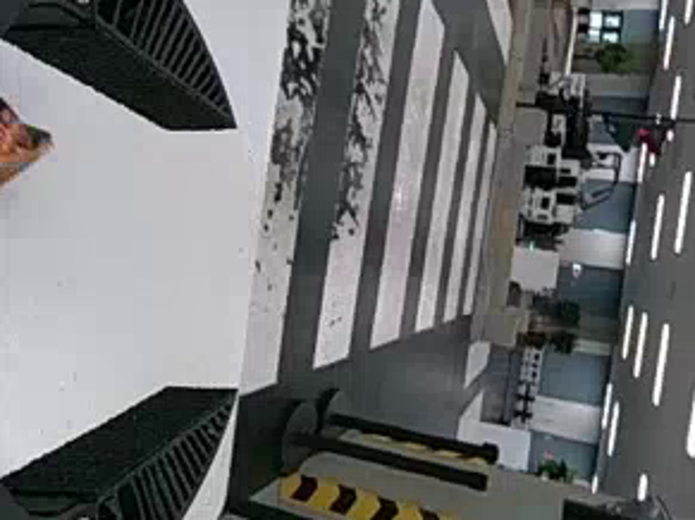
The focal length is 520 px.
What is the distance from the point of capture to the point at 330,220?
246.1cm

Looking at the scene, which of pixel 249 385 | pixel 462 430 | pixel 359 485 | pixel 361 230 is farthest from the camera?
pixel 462 430

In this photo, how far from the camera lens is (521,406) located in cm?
1357.2

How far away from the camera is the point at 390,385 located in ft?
11.967

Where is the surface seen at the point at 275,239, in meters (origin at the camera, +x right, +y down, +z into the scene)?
(-0.267, -0.079, 2.057)

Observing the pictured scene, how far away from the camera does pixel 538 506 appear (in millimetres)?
2325

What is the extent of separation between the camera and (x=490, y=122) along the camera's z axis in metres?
5.633

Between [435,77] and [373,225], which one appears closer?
[373,225]

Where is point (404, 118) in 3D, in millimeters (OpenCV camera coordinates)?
(358, -872, 3154)

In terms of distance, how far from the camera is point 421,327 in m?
4.197

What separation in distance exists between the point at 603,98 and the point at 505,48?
8.845m

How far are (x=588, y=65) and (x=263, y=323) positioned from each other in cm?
1389.8

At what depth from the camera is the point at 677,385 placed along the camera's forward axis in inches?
249.18

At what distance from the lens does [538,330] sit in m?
13.460

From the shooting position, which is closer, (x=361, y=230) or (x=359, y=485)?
(x=359, y=485)

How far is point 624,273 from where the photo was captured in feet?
41.749

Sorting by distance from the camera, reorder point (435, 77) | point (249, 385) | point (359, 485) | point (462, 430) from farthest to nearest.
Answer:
point (462, 430) > point (435, 77) > point (359, 485) > point (249, 385)

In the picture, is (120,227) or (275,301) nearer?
(120,227)

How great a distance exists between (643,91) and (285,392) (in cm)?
1396.6

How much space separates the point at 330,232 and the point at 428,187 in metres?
1.569

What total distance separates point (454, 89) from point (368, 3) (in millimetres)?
1794

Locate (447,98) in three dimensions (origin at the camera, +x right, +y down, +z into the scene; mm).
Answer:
(781, -1250, 3934)

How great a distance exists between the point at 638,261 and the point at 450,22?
9.647m
